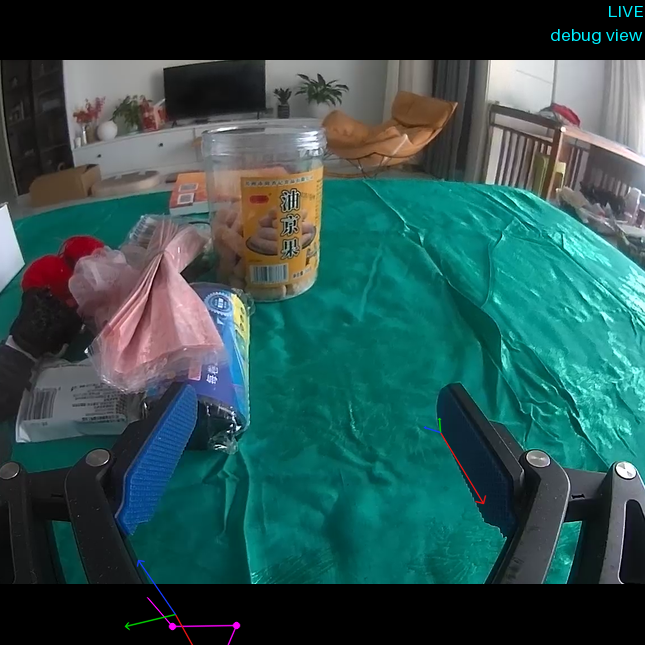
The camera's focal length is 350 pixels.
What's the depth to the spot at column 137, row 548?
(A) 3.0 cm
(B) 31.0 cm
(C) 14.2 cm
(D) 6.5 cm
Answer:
C
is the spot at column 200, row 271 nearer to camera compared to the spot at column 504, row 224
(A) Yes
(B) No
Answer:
A
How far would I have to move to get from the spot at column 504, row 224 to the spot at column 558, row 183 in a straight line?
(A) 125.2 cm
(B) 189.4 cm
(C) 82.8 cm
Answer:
B
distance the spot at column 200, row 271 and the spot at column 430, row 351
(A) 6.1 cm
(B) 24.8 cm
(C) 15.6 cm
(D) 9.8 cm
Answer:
B
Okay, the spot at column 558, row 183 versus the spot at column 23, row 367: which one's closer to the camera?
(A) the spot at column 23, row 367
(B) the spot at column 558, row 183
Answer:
A
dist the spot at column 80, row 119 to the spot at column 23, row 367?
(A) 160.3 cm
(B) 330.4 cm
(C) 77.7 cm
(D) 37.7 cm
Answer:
B
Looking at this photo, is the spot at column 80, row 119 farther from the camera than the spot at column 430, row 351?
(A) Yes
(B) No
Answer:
A
